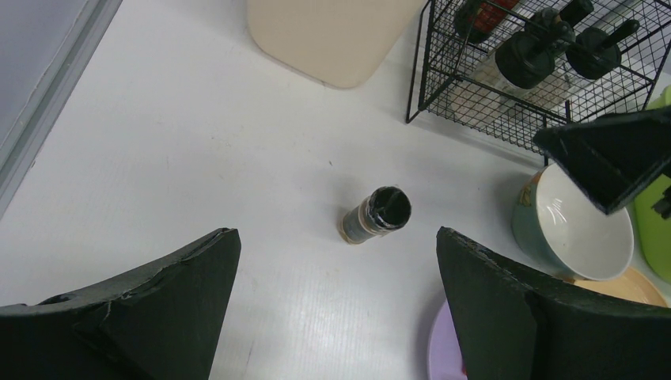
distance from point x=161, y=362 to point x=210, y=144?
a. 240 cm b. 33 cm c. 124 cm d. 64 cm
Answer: b
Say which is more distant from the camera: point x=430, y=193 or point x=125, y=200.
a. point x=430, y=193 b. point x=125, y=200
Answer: a
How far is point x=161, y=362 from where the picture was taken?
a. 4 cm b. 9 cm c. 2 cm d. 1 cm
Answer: b
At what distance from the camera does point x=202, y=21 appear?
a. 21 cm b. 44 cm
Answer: b
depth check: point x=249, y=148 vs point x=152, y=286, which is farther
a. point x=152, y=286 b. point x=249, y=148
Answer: b
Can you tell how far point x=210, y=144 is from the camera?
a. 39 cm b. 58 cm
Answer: a
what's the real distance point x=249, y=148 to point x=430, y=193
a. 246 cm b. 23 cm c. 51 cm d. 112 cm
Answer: b
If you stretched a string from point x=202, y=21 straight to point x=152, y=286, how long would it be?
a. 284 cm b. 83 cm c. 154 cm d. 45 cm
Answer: d
